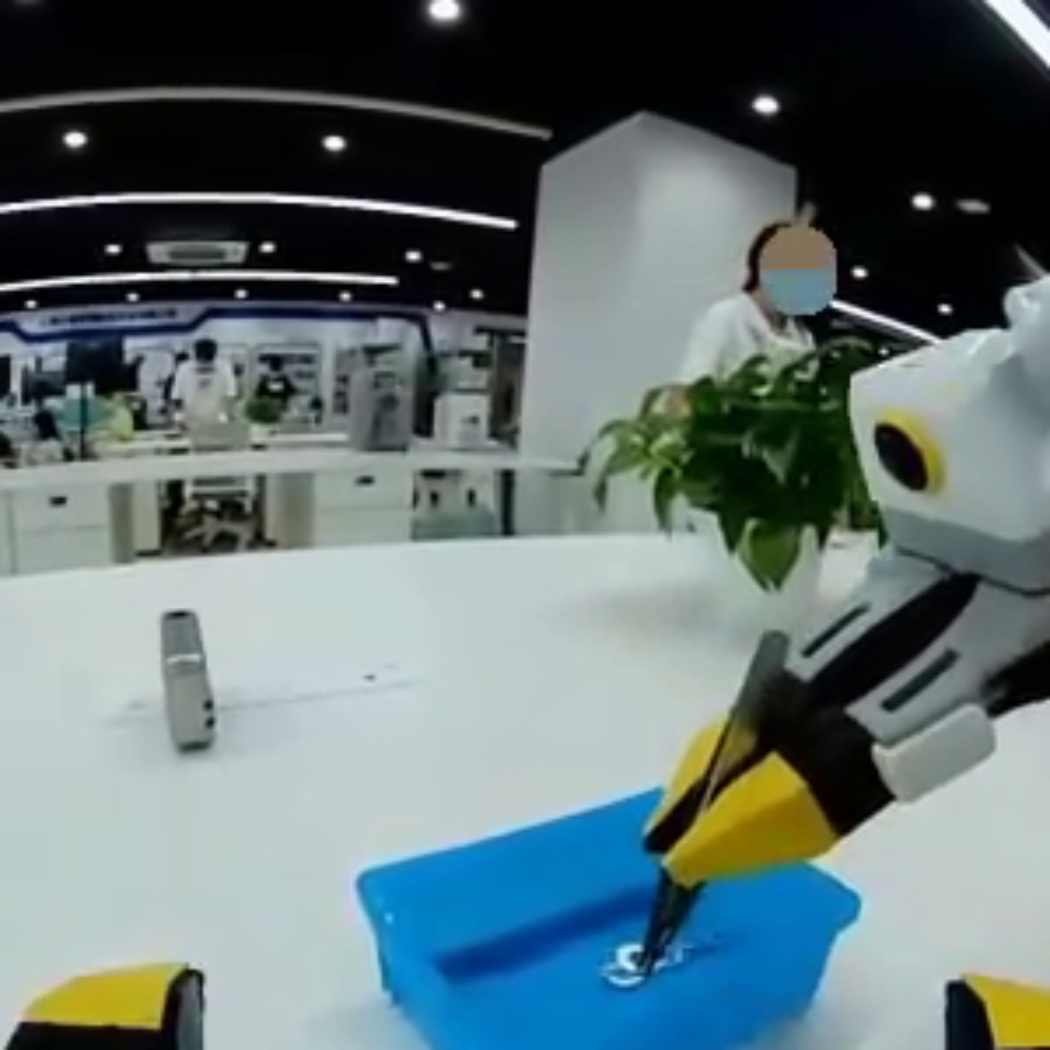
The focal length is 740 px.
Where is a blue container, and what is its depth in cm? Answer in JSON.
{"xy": [498, 932], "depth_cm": 29.8}
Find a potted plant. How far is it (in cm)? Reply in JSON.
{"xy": [747, 449], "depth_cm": 70.7}
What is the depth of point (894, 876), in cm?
36.5
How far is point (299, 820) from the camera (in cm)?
38.3
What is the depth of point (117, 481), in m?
2.076
